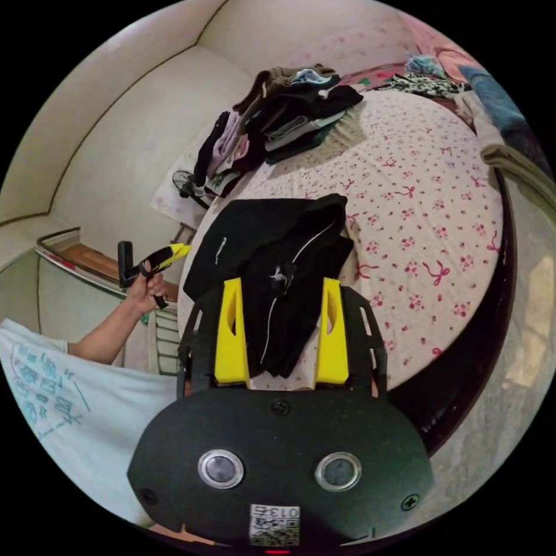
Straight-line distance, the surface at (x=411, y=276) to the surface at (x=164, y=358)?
97.6 cm
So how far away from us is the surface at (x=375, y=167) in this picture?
20.9 cm
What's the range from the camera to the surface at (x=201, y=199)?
157.8 cm
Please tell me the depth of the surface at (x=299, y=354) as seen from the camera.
19.0 cm
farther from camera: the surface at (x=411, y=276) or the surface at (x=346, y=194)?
The surface at (x=346, y=194)
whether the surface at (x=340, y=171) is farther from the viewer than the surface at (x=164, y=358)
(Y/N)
N
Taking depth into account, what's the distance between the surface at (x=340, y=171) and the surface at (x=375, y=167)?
7.3 cm
